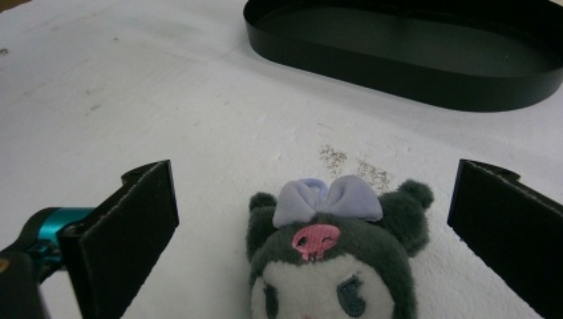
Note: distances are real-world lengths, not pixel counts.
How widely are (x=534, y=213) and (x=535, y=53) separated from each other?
0.265 metres

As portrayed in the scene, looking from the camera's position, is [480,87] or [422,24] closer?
[480,87]

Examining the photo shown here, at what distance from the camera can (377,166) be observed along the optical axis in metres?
0.188

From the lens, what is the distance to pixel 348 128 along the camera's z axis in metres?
0.214

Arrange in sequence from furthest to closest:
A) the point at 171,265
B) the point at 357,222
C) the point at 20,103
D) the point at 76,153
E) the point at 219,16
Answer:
1. the point at 219,16
2. the point at 20,103
3. the point at 76,153
4. the point at 171,265
5. the point at 357,222

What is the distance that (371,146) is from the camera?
0.200 m

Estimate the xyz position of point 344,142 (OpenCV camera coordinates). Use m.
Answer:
(0.045, -0.012, 0.205)

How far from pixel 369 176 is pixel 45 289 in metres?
0.198

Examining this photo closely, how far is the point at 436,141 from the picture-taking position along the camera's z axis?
196mm

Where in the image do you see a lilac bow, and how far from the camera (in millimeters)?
[328,200], 127 millimeters

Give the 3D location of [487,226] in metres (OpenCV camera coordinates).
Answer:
(0.054, 0.018, 0.075)

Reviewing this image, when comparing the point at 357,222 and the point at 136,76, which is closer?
the point at 357,222

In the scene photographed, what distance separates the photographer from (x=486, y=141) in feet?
0.629

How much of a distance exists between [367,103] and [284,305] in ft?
0.579

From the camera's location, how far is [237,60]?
29.5cm

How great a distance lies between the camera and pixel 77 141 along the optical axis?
0.238 m

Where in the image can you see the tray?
(412, 60)

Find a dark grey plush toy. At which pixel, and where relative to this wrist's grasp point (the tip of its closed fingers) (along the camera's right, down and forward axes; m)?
[332,265], offset (0.008, 0.029, -0.016)

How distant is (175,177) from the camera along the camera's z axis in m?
0.201

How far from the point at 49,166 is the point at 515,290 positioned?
282 millimetres
